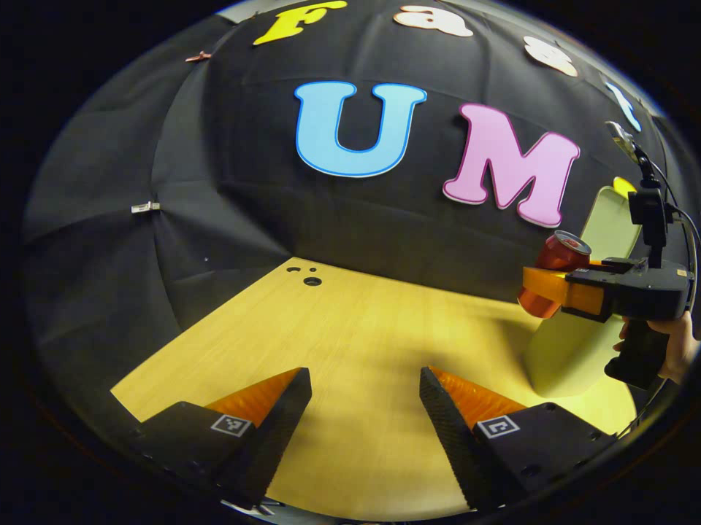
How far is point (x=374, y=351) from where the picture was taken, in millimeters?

442 millimeters

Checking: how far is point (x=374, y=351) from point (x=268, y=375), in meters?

0.218 meters

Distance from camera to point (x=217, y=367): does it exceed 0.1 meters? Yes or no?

Yes

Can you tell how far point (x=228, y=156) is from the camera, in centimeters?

58.9 centimeters

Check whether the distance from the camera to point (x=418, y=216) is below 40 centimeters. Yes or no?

No

